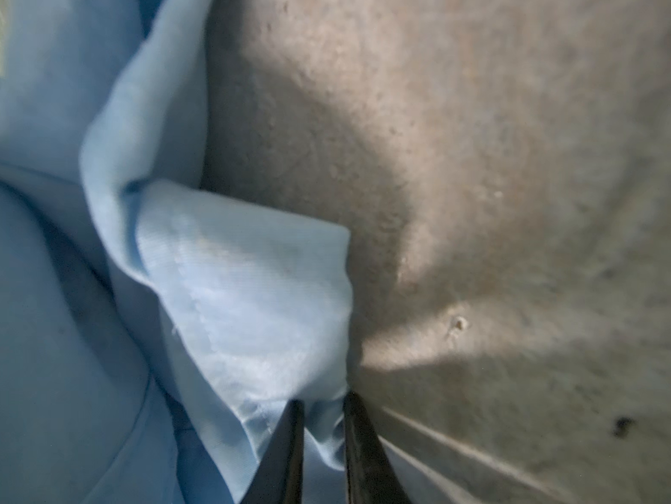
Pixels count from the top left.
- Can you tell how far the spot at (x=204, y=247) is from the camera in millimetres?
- 61 mm
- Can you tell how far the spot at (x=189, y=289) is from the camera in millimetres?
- 65 mm
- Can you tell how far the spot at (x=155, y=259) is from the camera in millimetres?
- 61 mm
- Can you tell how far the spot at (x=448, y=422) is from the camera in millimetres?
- 74 mm
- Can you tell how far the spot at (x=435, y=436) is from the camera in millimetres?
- 79 mm
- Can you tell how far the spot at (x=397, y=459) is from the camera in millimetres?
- 93 mm
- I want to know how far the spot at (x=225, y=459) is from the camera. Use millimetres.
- 109 mm
